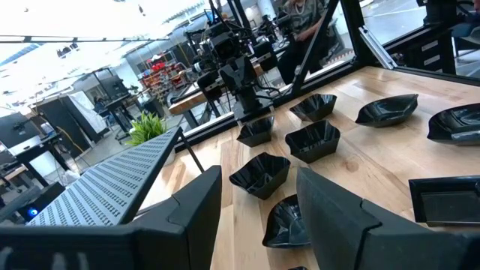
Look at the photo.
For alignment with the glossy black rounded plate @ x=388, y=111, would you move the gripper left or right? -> right
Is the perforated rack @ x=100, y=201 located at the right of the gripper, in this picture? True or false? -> false
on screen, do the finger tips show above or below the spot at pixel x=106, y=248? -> above
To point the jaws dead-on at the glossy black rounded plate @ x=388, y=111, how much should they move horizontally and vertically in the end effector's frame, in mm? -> 243 mm to the right, 45 mm down
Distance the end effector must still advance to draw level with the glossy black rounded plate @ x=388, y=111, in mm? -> 311 mm
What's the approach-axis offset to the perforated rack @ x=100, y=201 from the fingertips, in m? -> 0.18 m
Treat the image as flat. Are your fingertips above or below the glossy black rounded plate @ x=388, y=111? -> below
